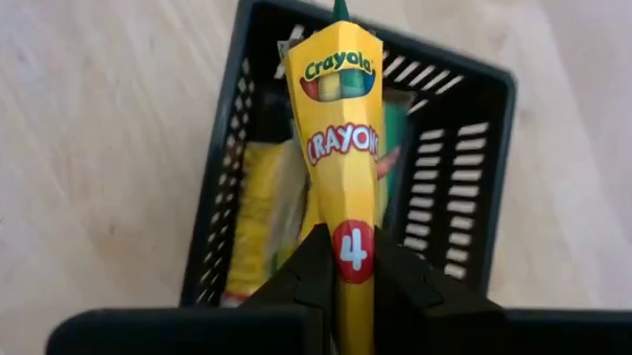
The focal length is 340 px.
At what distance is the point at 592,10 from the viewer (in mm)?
223

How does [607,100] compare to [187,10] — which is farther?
[607,100]

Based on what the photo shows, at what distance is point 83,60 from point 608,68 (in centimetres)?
30.8

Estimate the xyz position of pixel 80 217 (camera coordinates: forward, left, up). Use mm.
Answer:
(141, 100, -17)

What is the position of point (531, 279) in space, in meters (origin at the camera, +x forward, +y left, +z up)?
(0.206, -0.132, -0.062)

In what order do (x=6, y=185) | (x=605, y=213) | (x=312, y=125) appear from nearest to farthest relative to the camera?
(x=312, y=125)
(x=6, y=185)
(x=605, y=213)

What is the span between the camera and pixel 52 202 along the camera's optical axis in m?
0.139

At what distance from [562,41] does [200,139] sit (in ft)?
0.757

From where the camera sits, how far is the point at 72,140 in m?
0.141

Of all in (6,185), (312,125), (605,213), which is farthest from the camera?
(605,213)

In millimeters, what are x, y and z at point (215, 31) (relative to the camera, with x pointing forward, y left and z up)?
(158, 47, 68)

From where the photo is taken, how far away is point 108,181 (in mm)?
144

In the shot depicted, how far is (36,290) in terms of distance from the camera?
13.7 cm

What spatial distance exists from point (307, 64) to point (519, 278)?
0.625 ft

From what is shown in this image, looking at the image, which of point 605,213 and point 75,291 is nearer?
point 75,291

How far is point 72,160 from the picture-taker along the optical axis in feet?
0.461

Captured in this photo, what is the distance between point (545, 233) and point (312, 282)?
0.667ft

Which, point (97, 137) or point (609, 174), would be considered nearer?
point (97, 137)

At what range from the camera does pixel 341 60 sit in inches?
3.51

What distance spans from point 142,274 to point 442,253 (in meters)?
0.129

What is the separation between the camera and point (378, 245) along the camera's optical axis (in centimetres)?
8.7

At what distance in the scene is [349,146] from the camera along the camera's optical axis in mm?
87

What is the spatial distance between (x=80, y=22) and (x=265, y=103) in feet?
0.278
